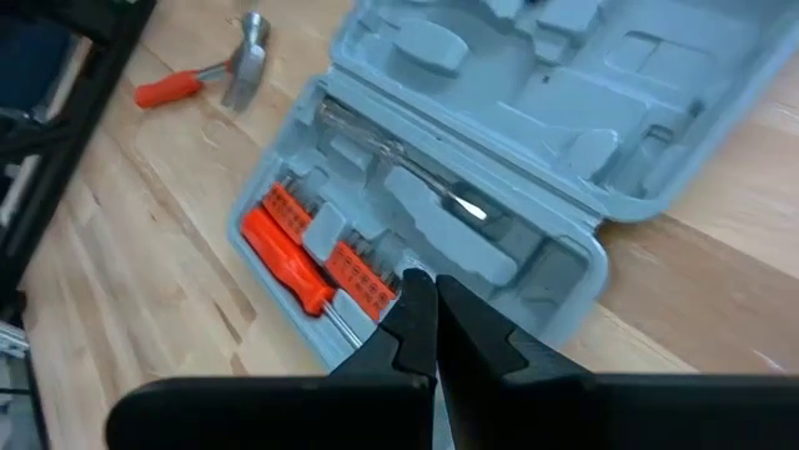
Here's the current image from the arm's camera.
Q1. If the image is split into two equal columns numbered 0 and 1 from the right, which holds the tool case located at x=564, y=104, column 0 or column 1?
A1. Column 0

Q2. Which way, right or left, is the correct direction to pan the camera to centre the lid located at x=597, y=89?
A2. Right

